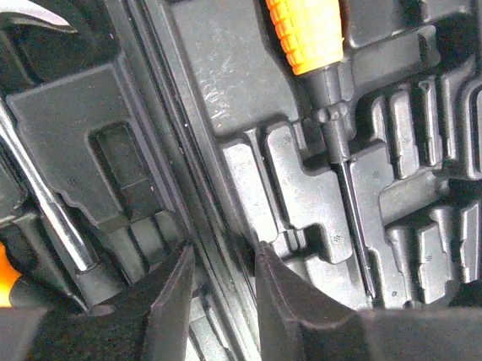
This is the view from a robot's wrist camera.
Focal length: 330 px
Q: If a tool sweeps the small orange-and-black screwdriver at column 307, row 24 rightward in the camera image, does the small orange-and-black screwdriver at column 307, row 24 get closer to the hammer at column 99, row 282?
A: no
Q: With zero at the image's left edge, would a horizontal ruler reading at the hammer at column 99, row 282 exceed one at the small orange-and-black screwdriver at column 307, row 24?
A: no
